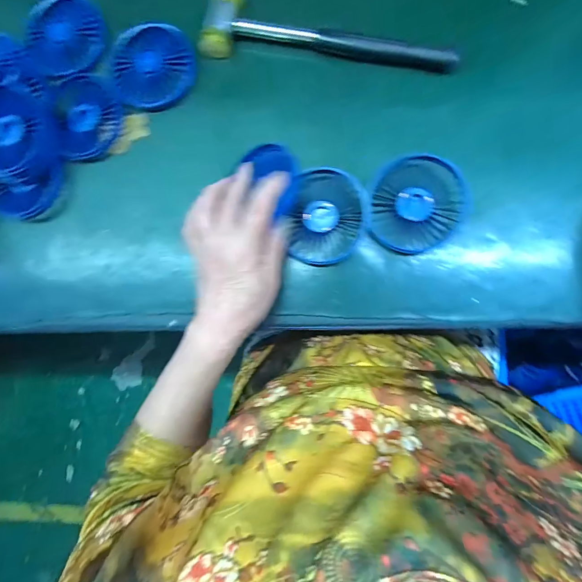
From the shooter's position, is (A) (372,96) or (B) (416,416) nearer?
(B) (416,416)

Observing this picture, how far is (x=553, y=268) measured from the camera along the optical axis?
0.31 meters

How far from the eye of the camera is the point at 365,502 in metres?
0.17

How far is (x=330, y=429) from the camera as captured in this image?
223mm

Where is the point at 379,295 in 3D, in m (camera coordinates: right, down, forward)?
(0.087, 0.004, 0.340)

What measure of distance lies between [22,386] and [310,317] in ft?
3.69

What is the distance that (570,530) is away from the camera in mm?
174

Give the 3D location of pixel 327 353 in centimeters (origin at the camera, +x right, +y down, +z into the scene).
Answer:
(3.9, 6.6, 36.1)

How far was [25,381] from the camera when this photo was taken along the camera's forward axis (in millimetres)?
1054

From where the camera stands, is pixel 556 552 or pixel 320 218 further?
pixel 320 218

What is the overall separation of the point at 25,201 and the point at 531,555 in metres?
0.49

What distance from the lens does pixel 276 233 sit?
295 mm

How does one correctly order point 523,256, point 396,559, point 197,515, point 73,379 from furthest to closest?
point 73,379 → point 523,256 → point 197,515 → point 396,559

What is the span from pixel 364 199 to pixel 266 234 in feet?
0.33

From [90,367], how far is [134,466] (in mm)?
944

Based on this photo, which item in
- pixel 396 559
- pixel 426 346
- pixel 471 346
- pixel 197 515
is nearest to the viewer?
pixel 396 559

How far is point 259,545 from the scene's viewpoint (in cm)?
17.5

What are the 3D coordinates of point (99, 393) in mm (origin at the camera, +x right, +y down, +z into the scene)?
(-624, 333, 1105)

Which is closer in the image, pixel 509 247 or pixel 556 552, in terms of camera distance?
pixel 556 552

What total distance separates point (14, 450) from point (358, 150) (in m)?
1.27

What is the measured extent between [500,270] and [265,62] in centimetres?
30.7

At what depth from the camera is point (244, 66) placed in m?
0.35

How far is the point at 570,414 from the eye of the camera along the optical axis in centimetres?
53.1
